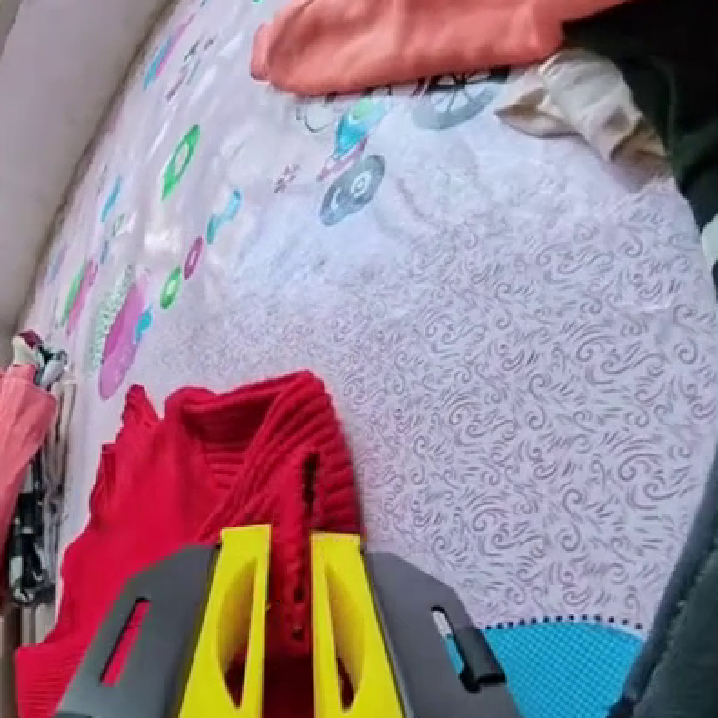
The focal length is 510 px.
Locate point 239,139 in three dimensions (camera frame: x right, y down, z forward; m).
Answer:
(-0.114, -0.233, 0.513)

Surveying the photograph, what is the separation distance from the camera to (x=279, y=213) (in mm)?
382

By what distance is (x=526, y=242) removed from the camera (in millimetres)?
209

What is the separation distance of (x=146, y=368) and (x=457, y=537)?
42.4cm

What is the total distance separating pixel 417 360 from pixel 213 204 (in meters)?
0.354

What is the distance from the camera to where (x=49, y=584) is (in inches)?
24.40

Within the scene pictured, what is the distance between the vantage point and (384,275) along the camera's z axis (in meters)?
0.268

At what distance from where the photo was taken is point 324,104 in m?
0.385

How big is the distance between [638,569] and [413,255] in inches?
6.83

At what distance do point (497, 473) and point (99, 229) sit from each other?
45.89 inches

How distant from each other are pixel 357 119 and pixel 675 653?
1.118ft

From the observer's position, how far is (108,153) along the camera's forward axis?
1426mm

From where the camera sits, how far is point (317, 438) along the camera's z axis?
0.760 feet

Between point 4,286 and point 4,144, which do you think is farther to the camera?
point 4,286

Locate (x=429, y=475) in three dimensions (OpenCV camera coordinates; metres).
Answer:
(0.030, 0.046, 0.204)

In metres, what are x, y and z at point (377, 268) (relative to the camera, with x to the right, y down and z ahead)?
(0.010, -0.048, 0.273)

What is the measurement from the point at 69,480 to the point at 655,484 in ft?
2.513

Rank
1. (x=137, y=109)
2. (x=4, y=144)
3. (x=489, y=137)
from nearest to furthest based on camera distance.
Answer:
(x=489, y=137) → (x=137, y=109) → (x=4, y=144)

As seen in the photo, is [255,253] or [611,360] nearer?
[611,360]

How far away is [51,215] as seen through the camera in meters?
2.166

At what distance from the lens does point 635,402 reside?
0.156 meters

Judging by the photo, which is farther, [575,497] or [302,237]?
[302,237]

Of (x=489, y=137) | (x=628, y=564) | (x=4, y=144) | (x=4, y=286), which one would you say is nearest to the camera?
(x=628, y=564)
